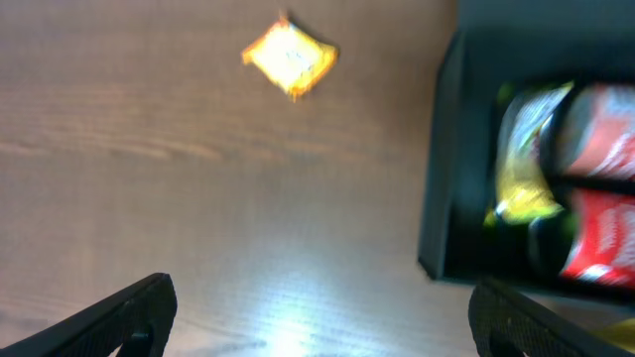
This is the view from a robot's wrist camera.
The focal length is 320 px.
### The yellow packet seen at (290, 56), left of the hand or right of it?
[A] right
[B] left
B

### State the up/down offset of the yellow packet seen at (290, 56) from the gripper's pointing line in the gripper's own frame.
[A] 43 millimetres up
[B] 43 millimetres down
A

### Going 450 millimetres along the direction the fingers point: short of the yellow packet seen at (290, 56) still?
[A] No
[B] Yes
A

